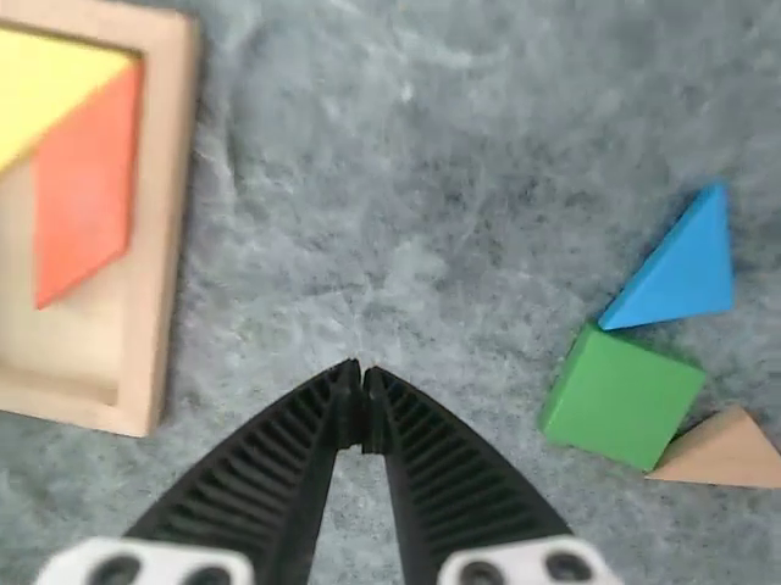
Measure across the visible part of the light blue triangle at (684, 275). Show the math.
Real size ≈ 2.5 cm
Edges: (653, 250), (727, 309)
Apparent size = √((727 - 653)² + (309 - 250)²) = 95 px
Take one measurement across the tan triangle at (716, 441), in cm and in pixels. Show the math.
Real size ≈ 2.3 cm
Edges: (713, 484), (719, 412)
Apparent size = √((719 - 713)² + (484 - 412)²) = 72 px
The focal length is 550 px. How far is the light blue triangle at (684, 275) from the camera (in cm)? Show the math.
Depth = focal length × real size / apparent size = 550 × 2.5 / 95 = 14.5 cm
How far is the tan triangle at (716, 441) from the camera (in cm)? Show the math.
Depth = focal length × real size / apparent size = 550 × 2.3 / 72 = 17.6 cm
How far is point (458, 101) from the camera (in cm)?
14.5
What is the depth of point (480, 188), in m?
0.15
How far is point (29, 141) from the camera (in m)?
0.15
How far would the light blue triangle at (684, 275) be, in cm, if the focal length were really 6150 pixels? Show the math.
Depth = focal length × real size / apparent size = 6150 × 2.5 / 95 = 161.8 cm
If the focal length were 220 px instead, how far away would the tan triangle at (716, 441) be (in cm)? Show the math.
Depth = focal length × real size / apparent size = 220 × 2.3 / 72 = 7.0 cm
